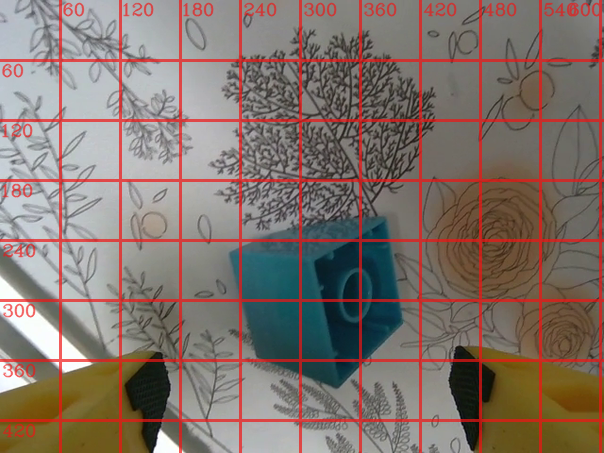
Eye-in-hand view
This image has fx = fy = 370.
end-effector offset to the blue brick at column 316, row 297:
1 mm to the right, 24 mm up, 3 mm back
